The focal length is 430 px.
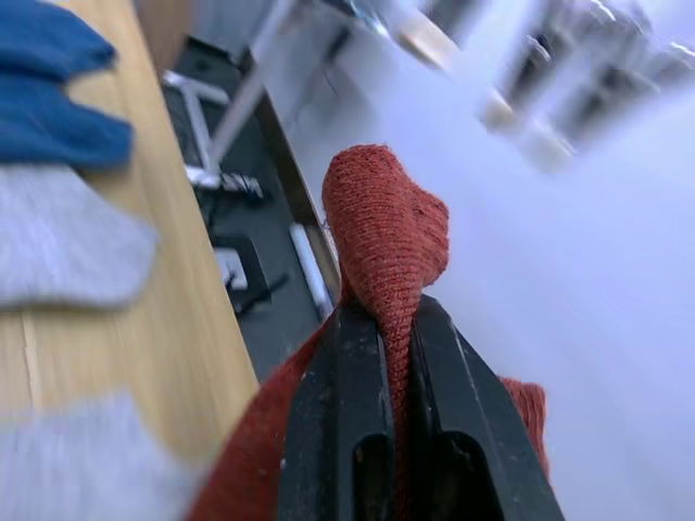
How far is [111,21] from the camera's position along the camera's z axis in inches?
17.46

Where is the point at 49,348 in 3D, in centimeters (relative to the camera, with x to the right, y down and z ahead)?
(-16.7, 5.2, 23.4)

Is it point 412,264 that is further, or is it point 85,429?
point 85,429

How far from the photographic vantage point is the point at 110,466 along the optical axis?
0.217 metres

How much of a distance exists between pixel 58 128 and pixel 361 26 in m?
0.945

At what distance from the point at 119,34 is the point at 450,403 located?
519mm

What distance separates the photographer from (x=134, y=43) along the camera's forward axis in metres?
0.442

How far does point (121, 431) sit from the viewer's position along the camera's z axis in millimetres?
230

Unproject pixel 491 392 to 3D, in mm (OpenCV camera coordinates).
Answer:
(22, 21, 64)

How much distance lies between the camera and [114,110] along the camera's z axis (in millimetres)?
367

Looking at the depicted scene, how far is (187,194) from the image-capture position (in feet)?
1.186

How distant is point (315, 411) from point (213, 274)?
28.9 centimetres

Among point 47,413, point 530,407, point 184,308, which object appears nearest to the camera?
point 530,407

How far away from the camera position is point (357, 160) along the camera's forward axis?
0.095 metres

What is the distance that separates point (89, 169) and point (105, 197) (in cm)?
2.5

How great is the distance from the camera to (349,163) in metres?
0.095

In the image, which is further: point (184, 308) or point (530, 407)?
point (184, 308)

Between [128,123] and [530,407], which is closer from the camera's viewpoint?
[530,407]

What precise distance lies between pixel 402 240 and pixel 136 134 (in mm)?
356

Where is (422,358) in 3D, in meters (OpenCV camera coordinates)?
(0.012, 0.016, 0.069)

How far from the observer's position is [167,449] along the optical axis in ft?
0.783

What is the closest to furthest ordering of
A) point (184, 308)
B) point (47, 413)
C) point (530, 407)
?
point (530, 407)
point (47, 413)
point (184, 308)
